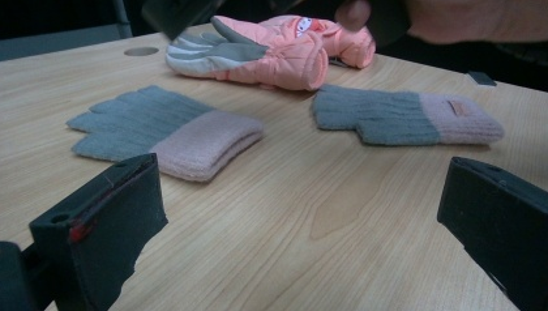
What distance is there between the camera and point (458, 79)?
36.9cm

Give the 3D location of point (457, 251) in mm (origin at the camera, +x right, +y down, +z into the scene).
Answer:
(99, 52, 152)

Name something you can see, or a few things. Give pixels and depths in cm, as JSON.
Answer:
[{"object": "small tag", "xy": [457, 107], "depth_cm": 27.0}, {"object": "knit glove", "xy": [406, 116], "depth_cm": 26.0}]

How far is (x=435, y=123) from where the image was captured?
24.9 centimetres

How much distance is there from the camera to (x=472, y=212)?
3.11 inches

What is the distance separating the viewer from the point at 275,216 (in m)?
0.168

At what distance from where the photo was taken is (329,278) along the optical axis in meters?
0.136

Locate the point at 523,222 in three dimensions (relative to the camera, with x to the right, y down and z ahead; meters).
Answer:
(0.058, 0.016, 0.065)

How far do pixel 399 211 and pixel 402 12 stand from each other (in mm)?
117

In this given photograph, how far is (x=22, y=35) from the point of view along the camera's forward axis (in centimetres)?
104.1

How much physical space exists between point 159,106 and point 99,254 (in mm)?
217

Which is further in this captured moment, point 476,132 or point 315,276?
point 476,132

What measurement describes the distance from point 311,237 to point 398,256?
0.152 feet

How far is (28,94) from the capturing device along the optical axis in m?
0.295

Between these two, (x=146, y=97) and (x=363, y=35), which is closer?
(x=146, y=97)

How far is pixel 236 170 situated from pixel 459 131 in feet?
0.634

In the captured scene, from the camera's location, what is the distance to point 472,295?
5.18 inches

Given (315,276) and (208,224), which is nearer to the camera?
(315,276)
